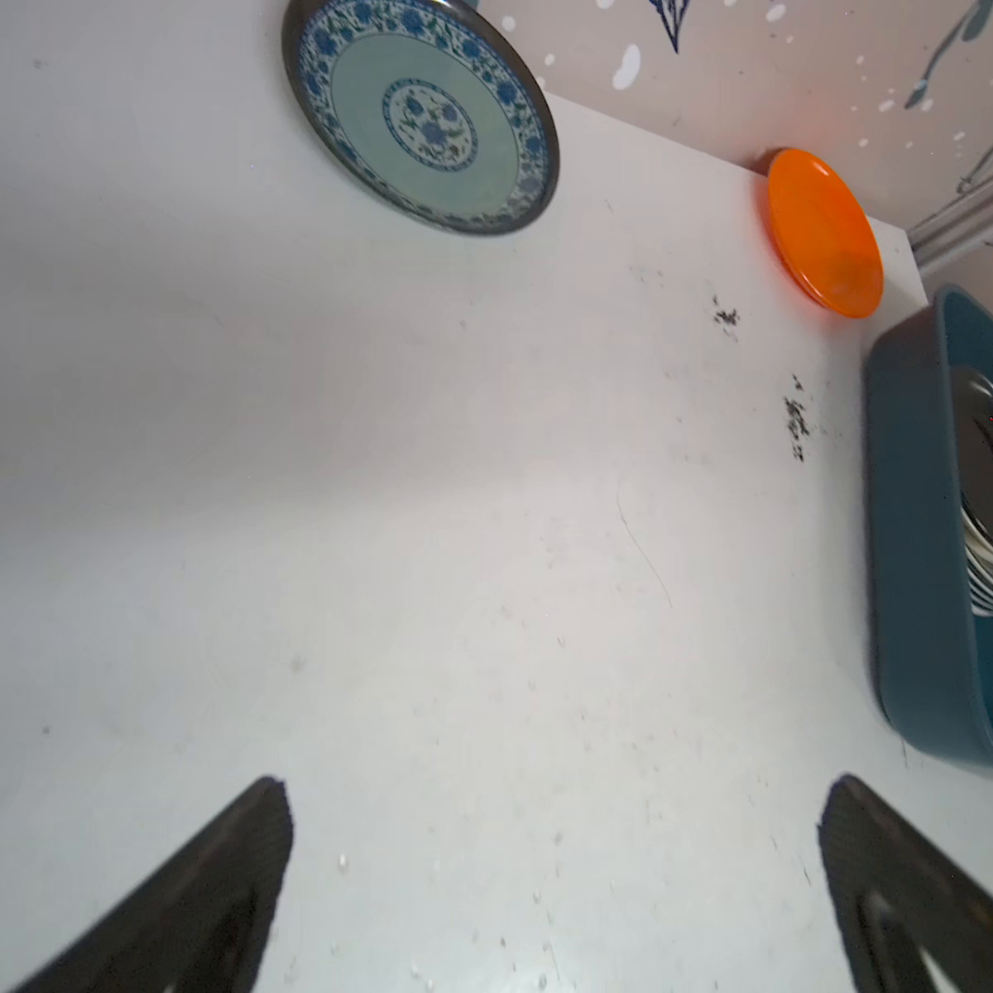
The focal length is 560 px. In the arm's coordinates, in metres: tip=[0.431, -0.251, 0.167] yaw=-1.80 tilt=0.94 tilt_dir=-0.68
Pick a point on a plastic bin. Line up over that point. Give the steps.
Plastic bin: pixel (904, 602)
Where the gripper would land: (345, 749)
Gap right in the image ≈ 0.348 m
Gap up in the image ≈ 0.072 m
Image right, in the arm's axes = (cos(yaw), sin(yaw)) = (cos(-1.80), sin(-1.80)) = (-0.227, -0.974)
Image up, in the arm's axes = (-sin(yaw), cos(yaw)) = (0.974, -0.227)
Move = gap right * image right + gap up * image up = 0.348 * (-0.227, -0.974) + 0.072 * (0.974, -0.227) = (-0.009, -0.355) m
New position = tip + move = (0.431, -0.251) + (-0.009, -0.355) = (0.422, -0.606) m
Length of the move = sqrt((-0.009)^2 + (-0.355)^2) = 0.355 m
Already lined up (within 0.02 m)? 0.355 >= 0.02, so no
